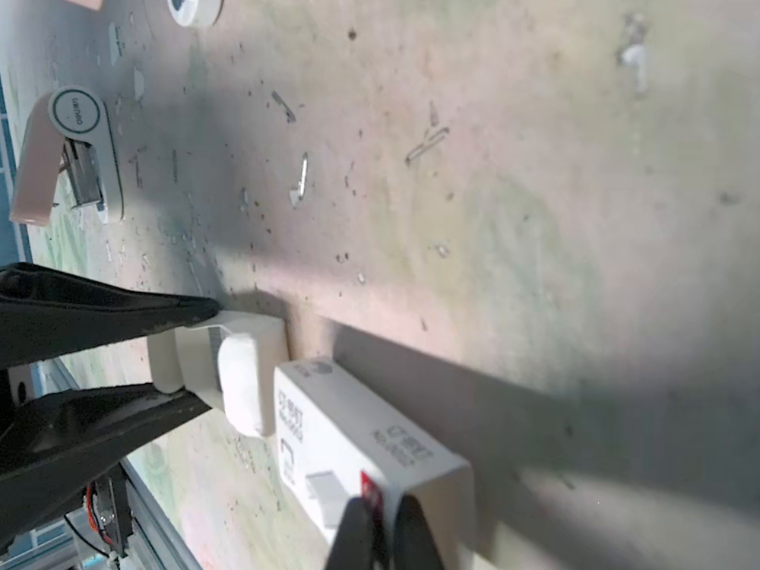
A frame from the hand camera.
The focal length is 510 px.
Taking max over x of the image's centre point and the smaller-looking stapler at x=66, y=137, which would be picked, the object or the centre?
=> the centre
Would cropping away the left half of this picture keep the smaller-looking stapler in view?
=> no
